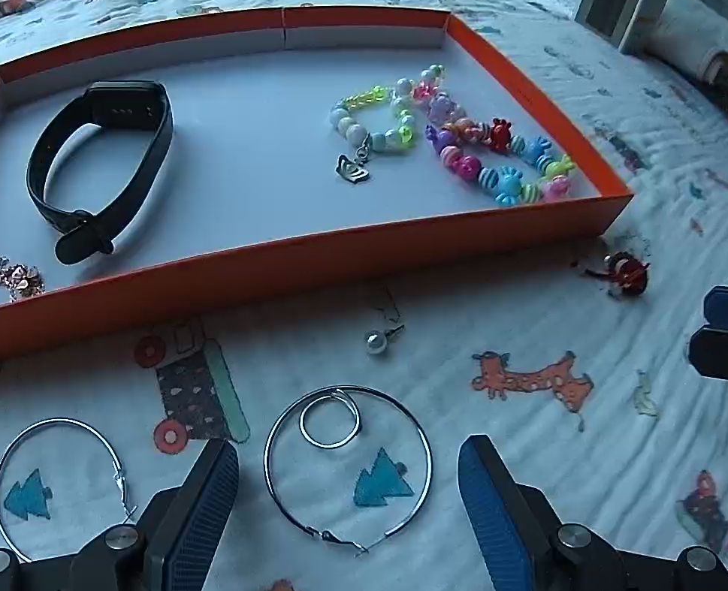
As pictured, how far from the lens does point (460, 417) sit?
0.14 metres

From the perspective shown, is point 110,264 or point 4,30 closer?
point 110,264

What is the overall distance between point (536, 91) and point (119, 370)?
240mm

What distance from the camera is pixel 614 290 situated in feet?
0.61

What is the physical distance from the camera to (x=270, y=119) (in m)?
0.21

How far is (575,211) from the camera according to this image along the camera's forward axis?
0.17 m

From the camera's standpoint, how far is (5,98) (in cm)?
19.8

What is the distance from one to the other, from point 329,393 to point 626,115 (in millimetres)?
317

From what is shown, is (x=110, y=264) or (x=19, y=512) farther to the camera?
(x=110, y=264)

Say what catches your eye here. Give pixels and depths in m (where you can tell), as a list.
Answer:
- large hoop earring [348,467]
- bed [723,223]: 0.244 m

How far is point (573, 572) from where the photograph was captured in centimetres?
6.4

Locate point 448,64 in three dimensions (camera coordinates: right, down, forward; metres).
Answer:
(0.057, -0.155, 0.278)

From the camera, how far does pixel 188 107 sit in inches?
8.44

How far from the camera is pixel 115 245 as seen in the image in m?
0.16

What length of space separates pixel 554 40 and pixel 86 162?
0.41 m

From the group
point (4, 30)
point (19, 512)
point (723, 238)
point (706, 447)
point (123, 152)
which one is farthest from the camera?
point (4, 30)

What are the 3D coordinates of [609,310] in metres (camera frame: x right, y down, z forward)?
(0.107, 0.005, 0.180)

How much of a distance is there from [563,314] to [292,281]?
107 millimetres
